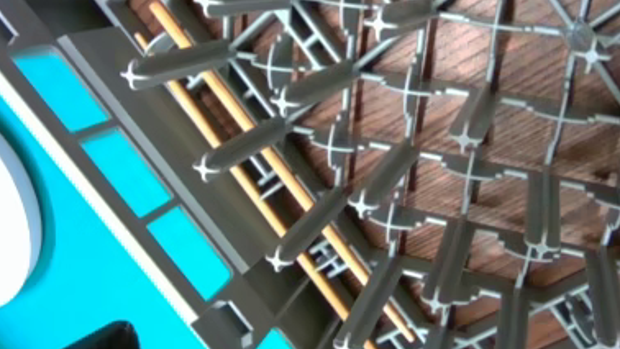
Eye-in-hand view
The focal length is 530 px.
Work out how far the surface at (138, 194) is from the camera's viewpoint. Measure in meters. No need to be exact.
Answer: 0.39
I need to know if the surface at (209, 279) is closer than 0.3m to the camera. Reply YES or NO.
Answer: NO
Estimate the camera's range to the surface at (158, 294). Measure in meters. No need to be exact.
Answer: 0.42
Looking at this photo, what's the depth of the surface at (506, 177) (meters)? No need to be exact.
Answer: 0.28
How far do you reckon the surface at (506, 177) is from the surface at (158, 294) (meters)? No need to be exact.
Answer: 0.27
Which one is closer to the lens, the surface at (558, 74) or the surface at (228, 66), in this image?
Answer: surface at (558, 74)
